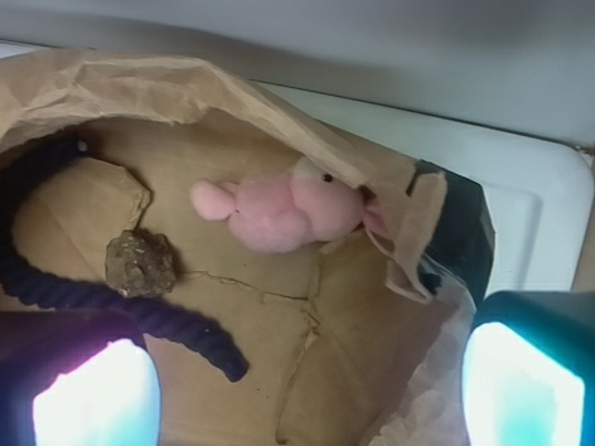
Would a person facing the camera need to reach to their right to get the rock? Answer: yes
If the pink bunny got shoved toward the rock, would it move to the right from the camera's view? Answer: no
